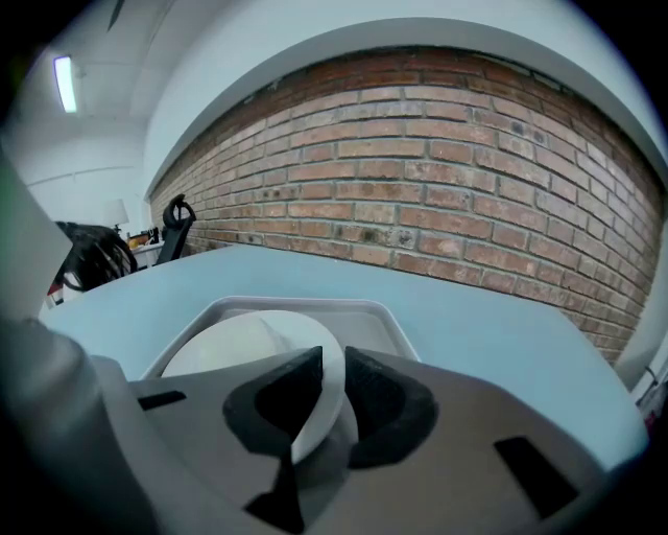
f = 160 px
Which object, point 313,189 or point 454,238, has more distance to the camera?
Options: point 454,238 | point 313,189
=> point 313,189
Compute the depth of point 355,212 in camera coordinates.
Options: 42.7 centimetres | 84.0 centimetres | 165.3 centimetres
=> 42.7 centimetres
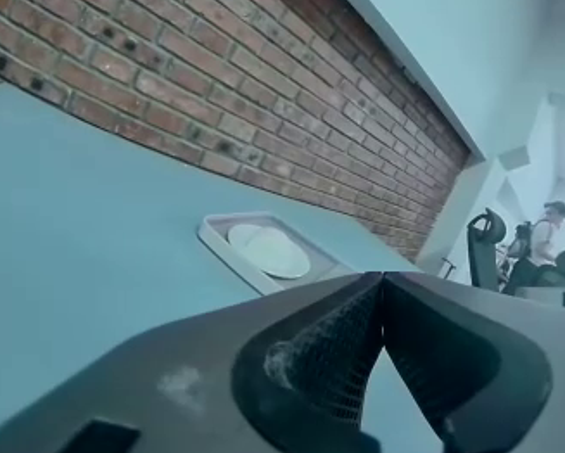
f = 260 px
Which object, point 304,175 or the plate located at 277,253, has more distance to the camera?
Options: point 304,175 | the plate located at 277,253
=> point 304,175
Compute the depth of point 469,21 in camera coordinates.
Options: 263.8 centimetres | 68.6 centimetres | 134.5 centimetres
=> 68.6 centimetres
